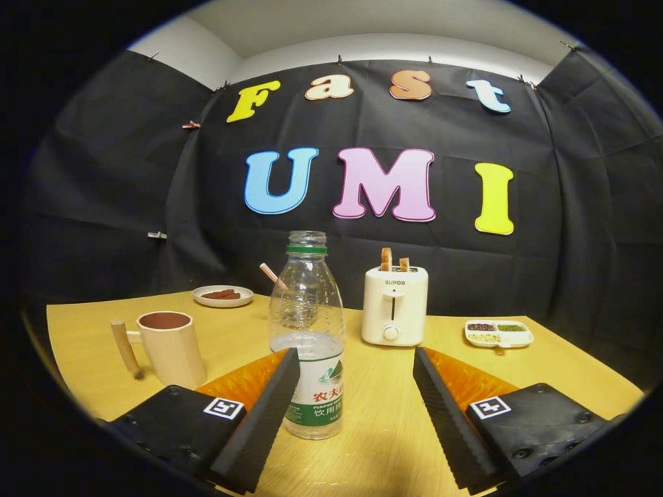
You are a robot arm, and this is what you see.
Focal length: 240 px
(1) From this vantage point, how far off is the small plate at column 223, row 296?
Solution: 0.674 metres
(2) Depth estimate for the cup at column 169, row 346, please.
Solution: 0.211 metres
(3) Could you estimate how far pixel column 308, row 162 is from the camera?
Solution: 0.888 metres
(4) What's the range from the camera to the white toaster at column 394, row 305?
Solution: 0.408 metres
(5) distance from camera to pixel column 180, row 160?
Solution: 1.122 metres
